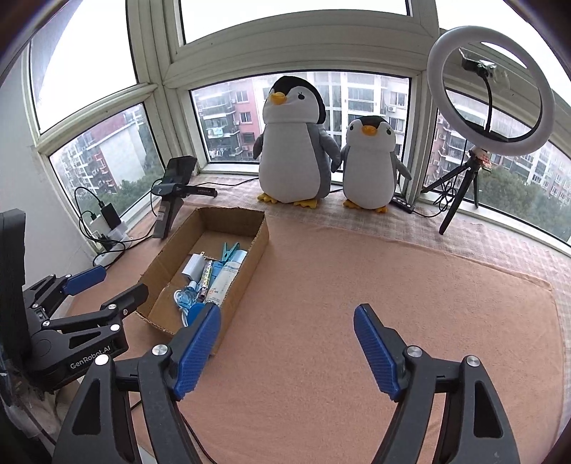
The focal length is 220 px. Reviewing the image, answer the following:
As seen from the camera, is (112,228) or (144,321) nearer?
(144,321)

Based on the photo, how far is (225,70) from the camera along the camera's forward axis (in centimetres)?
40.8

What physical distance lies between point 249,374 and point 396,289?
0.264 metres

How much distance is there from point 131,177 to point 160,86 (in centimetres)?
30.6

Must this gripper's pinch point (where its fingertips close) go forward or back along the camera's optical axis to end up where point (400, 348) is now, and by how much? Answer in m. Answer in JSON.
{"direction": "back", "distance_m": 0.056}

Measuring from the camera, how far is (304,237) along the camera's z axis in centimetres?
43.5

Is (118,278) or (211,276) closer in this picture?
(211,276)

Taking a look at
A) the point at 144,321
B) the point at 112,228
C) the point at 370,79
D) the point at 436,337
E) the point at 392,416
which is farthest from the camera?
the point at 112,228

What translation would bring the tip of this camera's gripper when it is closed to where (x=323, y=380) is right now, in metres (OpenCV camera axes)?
(0.046, 0.137, 0.118)

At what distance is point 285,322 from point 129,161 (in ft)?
2.150

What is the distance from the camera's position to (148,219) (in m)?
0.555

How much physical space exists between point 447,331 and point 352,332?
161 mm

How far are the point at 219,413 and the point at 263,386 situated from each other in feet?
0.243

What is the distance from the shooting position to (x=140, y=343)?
0.294 meters

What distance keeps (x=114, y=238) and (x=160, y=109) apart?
1.385 feet

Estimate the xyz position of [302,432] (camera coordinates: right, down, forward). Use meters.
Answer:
(0.020, 0.227, 0.199)

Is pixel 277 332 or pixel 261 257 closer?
pixel 277 332

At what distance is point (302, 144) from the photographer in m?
0.424

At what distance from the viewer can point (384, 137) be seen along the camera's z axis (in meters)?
0.362

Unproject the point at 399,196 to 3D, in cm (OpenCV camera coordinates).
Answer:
(29.1, -13.1, 50.5)

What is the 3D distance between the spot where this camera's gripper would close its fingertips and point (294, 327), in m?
0.195

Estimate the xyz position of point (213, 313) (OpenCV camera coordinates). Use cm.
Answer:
(-3.7, 3.3, 10.2)

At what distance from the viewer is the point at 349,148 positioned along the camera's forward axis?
41.7 centimetres

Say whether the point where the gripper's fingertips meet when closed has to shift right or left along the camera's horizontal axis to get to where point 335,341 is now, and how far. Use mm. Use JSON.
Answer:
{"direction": "right", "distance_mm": 67}

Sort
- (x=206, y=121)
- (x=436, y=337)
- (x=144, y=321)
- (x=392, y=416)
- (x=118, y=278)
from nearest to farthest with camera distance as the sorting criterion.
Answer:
(x=392, y=416) → (x=436, y=337) → (x=144, y=321) → (x=118, y=278) → (x=206, y=121)

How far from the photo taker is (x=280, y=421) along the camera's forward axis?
0.212m

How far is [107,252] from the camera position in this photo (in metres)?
0.411
